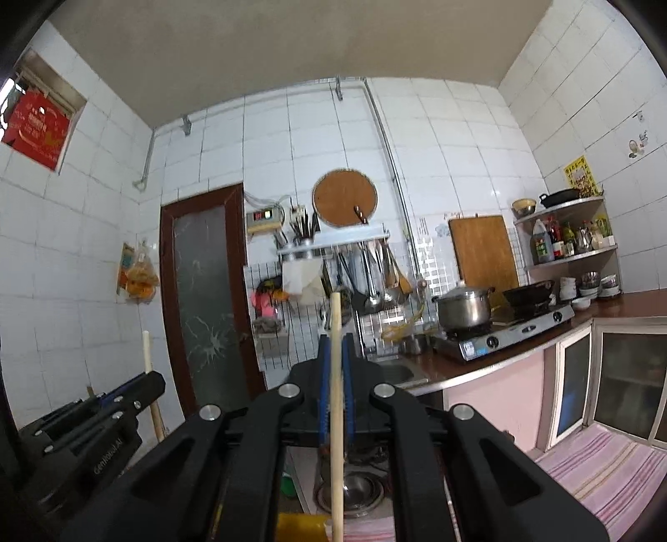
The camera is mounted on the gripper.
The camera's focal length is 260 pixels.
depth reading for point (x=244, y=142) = 1.52 metres.
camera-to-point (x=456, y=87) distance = 1.58 metres.
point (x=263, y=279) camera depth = 1.31 metres.
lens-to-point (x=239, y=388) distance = 1.35 metres.
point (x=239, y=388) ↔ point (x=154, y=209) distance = 1.36 metres.
